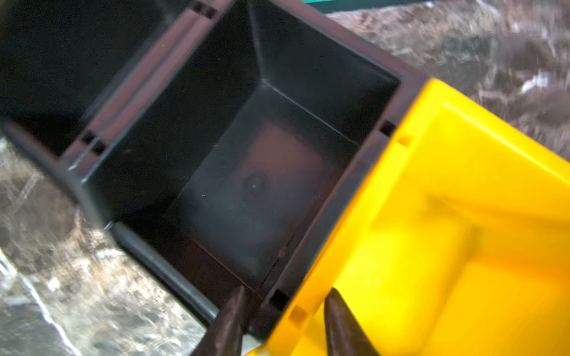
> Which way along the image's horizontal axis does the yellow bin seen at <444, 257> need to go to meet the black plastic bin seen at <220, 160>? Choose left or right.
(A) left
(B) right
(A) left
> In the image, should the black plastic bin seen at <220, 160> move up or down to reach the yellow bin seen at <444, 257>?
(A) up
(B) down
(B) down
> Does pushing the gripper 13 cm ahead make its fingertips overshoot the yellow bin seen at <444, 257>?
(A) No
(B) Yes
(B) Yes
